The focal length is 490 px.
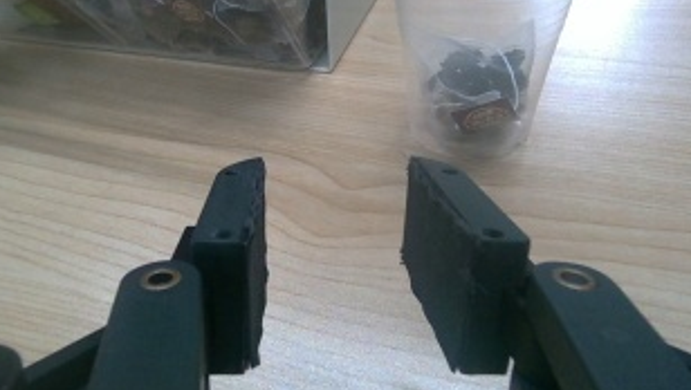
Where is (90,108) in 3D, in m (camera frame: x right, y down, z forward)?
(-0.138, -0.047, 0.248)

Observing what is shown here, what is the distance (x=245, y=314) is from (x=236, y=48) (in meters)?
0.191

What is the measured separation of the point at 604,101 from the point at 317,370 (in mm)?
161

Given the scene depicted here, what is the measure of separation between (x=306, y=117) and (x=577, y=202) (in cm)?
11.6

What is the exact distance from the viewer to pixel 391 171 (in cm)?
19.7

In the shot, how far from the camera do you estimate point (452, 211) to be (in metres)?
0.086

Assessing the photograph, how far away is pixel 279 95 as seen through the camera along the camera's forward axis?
239mm

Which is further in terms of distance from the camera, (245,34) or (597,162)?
(245,34)

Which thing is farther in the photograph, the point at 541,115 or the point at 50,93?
the point at 50,93

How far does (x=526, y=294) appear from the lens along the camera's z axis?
0.077 meters

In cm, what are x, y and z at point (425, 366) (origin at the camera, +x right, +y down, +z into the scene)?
(2.2, 4.9, 14.6)

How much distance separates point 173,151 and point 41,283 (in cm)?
7.8

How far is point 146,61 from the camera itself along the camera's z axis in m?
0.275

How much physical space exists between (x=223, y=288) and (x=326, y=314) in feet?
0.289

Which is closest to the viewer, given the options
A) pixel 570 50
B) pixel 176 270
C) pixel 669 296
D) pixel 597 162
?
pixel 176 270

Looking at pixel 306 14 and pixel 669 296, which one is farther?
pixel 306 14

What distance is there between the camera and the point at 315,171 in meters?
0.201

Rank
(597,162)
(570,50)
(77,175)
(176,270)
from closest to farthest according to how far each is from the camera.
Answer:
(176,270) < (597,162) < (77,175) < (570,50)

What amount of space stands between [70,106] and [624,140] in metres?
0.265

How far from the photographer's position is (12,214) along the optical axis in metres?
0.201

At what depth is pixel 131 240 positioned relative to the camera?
0.186m

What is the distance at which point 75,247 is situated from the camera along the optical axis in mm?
186

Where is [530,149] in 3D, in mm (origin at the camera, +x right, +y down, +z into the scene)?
(72, -18, 199)
